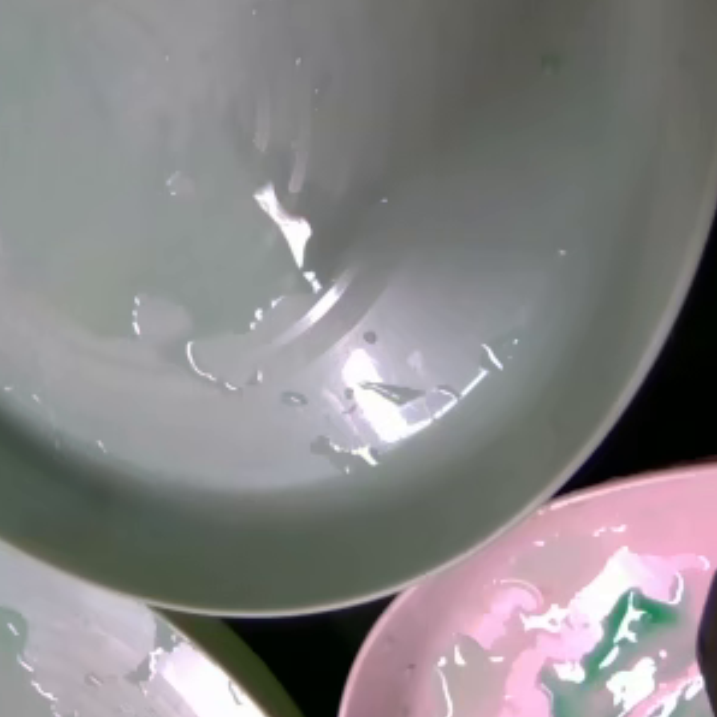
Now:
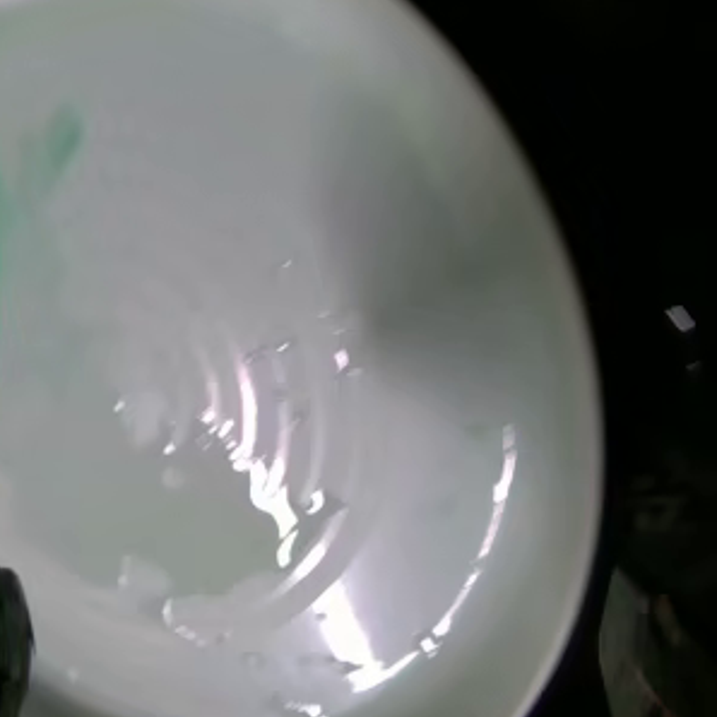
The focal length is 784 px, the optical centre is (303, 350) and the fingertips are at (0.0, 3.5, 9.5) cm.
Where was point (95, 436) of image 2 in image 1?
[83, 160]
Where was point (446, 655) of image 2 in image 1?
[519, 370]
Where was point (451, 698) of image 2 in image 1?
[526, 419]
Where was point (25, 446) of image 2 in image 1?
[8, 182]
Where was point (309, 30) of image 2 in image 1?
out of view
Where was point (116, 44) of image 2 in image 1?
out of view
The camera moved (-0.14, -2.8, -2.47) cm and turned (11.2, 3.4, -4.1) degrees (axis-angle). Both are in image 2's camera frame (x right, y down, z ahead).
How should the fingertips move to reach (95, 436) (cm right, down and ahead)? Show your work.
In image 1: (83, 160)
Lens distortion: small
Corrected for the turn = (83, 160) rotated by (-11.2, -3.4, 4.1) degrees = (48, 298)
Shift in y = 298 - 436 = -138 px
Pixels from centre = 298 - 350 = -52 px
Depth = (focal length × move down - pixels from centre × move ahead) / shift = (784 × (-2.8) - (-52) × (-2.47)) / (-138) = (-2195.2 - 128.44) / (-138) = -2323.64 / (-138) = 16.8 cm
Right of the camera = (x - centre x) × depth / focal length = (95 - 303) × 16.8 / 784 = -4.5 cm
Down from the camera = (y - centre y) × depth / focal length = (436 - 350) × 16.8 / 784 = 1.8 cm
Offset = (right, down, depth) - fingertips = (-4.5, 1.8, 16.8) - (0.0, 3.5, 9.5) = (-4.5, -1.7, 7.3) cm
Is that point where the fingertips would close? no
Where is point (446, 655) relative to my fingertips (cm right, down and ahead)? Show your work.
In image 1: (519, 370)
Lens distortion: small
Corrected for the turn = (519, 370) rotated by (-11.2, -3.4, 4.1) degrees = (467, 539)
Shift in y = 539 - 655 = -116 px
Pixels from centre = 539 - 350 = 189 px
Depth = (focal length × move down - pixels from centre × move ahead) / shift = (784 × (-2.8) - 189 × (-2.47)) / (-116) = (-2195.2 - (-466.83)) / (-116) = -1728.37 / (-116) = 14.9 cm
Right of the camera = (x - centre x) × depth / focal length = (446 - 303) × 14.9 / 784 = 2.7 cm
Down from the camera = (y - centre y) × depth / focal length = (655 - 350) × 14.9 / 784 = 5.8 cm
Offset = (right, down, depth) - fingertips = (2.7, 5.8, 14.9) - (0.0, 3.5, 9.5) = (2.7, 2.3, 5.4) cm
Is that point where the fingertips would close? no
